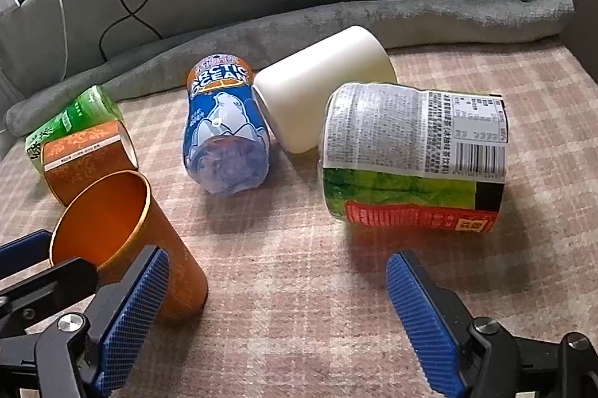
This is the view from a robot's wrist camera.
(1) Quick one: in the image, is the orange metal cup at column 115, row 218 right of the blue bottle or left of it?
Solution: left
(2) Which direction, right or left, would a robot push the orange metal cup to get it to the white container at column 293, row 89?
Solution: right
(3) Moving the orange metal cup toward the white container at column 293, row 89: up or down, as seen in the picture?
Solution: up
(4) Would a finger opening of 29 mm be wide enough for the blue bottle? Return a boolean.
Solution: false
